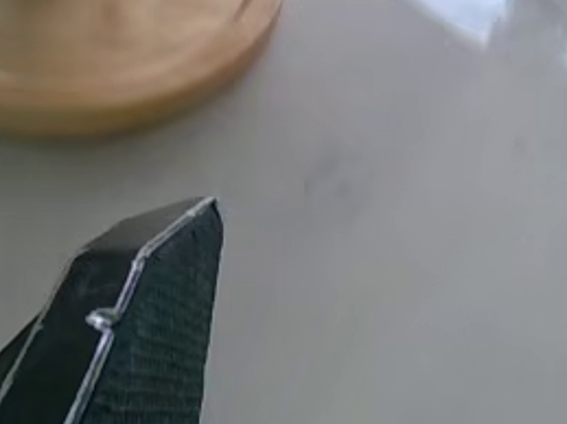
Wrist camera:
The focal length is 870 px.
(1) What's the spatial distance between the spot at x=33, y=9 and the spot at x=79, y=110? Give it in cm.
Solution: Approx. 3.3 centimeters
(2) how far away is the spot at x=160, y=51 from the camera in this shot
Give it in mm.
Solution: Approx. 224 millimeters
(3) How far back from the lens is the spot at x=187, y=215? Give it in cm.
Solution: Approx. 9.3 centimeters
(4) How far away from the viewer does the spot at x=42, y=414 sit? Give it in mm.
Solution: Approx. 66 millimeters
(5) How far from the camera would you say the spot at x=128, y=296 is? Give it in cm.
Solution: Approx. 7.4 centimeters
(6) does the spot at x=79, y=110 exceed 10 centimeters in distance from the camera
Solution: Yes
